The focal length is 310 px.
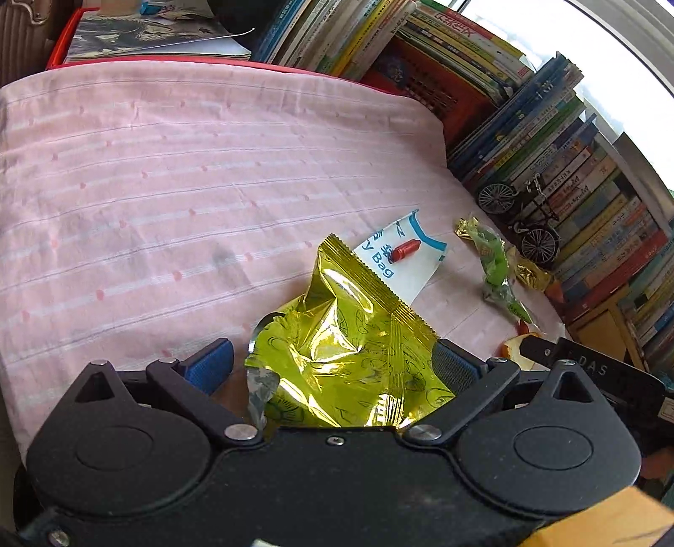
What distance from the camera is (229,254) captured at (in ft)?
0.644

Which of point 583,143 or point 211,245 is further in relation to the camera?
point 583,143

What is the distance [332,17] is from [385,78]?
178mm

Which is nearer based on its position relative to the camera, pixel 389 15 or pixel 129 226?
pixel 129 226

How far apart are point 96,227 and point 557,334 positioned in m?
0.543

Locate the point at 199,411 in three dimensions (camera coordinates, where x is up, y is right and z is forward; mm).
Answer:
(-35, -32, 65)

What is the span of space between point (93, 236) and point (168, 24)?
1.107 feet

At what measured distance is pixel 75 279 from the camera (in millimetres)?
134

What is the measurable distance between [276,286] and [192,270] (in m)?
0.055

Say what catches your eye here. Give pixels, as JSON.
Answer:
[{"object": "window", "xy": [624, 55]}]

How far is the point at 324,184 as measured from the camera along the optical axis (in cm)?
28.8

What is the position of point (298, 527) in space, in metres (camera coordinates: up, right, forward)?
(-0.041, -0.006, 0.036)

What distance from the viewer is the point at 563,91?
1.106 ft

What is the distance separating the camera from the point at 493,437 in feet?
0.172

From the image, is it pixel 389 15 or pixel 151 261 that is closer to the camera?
pixel 151 261

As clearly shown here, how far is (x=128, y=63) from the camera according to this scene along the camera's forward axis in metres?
0.188

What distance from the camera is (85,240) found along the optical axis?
0.148 meters

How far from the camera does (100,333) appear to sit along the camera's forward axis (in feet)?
0.420
